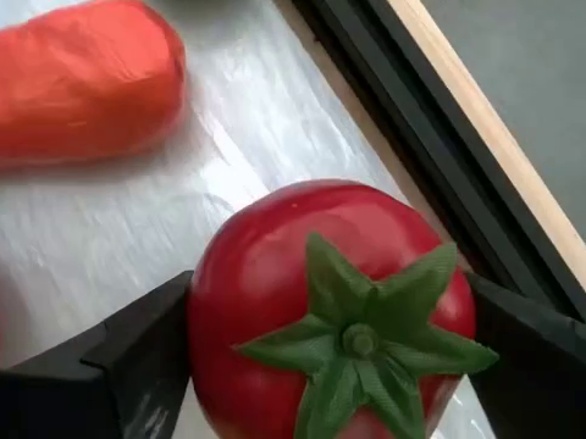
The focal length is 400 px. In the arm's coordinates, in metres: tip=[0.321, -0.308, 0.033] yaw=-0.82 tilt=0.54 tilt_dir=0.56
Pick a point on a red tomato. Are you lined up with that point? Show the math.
Red tomato: at (331, 306)
Spot straight below the gripper: (318, 288)
Error right in the image ≈ -0.006 m (as if seen from straight overhead; perspective puts the point's pixel right of the landing spot)
Error up in the image ≈ -0.004 m
Image right, in the arm's axes = (cos(yaw), sin(yaw)) = (cos(-0.82), sin(-0.82)) = (0.682, -0.731)
Image up, in the arm's axes = (-sin(yaw), cos(yaw)) = (0.731, 0.682)
Move = error right × image right + error up × image up = -0.006 × (0.682, -0.731) + (-0.004) × (0.731, 0.682) = (-0.007, 0.002) m
New position = tip + move = (0.321, -0.308) + (-0.007, 0.002) = (0.314, -0.306) m
Distance to move = √((-0.007)² + 0.002²) = 0.007 m
Lined up (within 0.02 m)? 0.007 < 0.02, so yes
